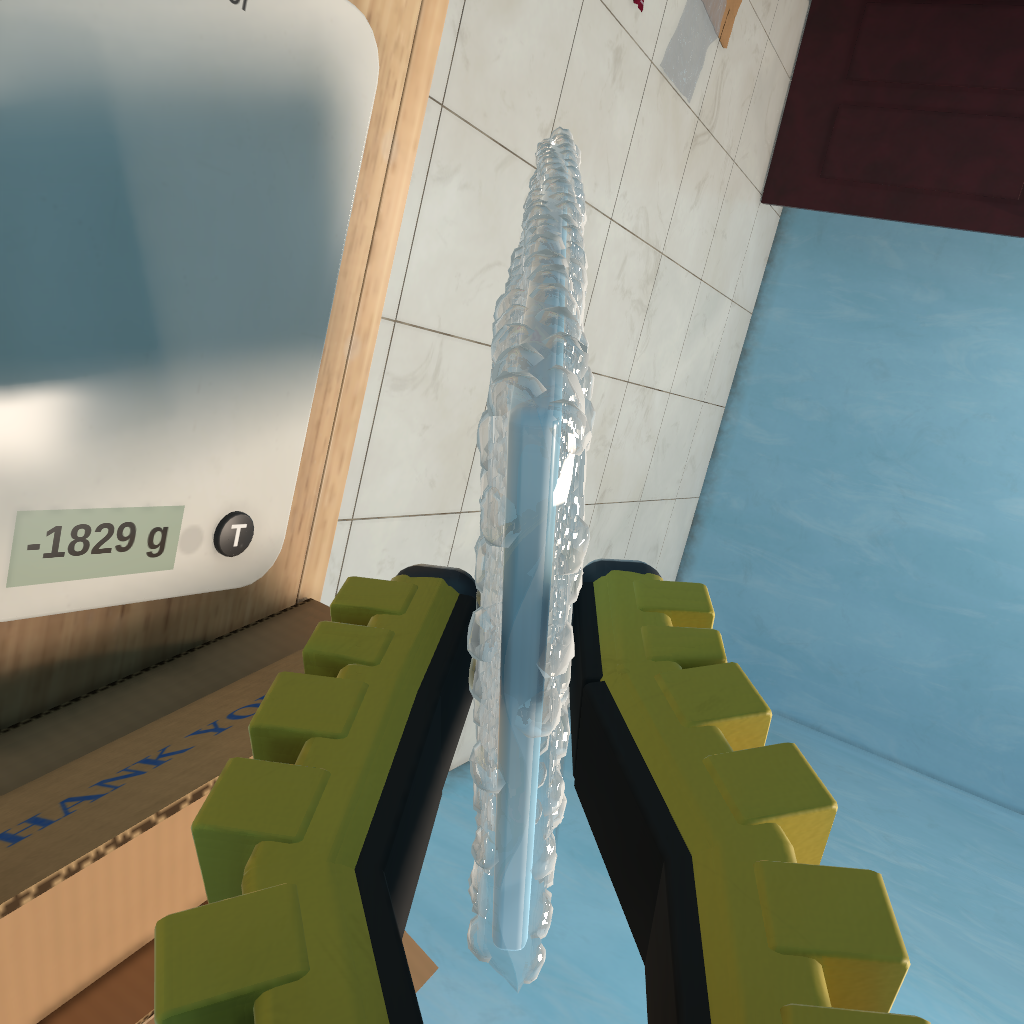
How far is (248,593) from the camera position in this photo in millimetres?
372

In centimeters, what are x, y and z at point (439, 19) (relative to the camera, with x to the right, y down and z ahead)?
(-3.1, -21.2, 37.0)

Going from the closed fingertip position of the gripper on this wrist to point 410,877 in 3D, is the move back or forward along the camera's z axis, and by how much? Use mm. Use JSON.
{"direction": "back", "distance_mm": 22}

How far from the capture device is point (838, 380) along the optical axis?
3.443 meters

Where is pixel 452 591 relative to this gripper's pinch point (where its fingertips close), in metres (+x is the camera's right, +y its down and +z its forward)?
(-0.010, -0.013, 0.002)

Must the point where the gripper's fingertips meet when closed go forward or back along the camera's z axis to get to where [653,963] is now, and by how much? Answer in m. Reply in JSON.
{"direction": "back", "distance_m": 0.032}

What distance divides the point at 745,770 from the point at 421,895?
196.4 cm

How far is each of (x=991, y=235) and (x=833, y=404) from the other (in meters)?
0.806

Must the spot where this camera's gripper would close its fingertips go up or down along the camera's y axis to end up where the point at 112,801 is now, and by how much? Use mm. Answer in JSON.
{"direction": "down", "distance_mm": 56}

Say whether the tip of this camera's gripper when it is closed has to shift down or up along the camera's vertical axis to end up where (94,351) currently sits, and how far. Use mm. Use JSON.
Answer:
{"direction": "up", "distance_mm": 73}

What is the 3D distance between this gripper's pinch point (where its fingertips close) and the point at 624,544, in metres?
3.022

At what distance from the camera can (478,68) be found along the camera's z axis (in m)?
1.643

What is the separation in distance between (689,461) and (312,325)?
10.633 ft

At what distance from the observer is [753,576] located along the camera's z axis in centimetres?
363.4

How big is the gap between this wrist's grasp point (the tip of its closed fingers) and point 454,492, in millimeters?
1908

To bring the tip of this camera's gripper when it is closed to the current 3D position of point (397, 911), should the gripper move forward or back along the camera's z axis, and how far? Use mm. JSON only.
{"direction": "back", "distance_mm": 28}

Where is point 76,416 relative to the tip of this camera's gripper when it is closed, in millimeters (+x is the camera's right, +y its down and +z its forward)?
(-133, -53, 140)

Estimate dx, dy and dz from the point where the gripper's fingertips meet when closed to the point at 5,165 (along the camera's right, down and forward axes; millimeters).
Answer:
(-132, -114, 103)

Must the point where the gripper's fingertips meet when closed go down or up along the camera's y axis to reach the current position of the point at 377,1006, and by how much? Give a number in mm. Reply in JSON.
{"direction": "down", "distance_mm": 16}

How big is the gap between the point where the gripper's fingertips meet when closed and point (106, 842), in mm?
151
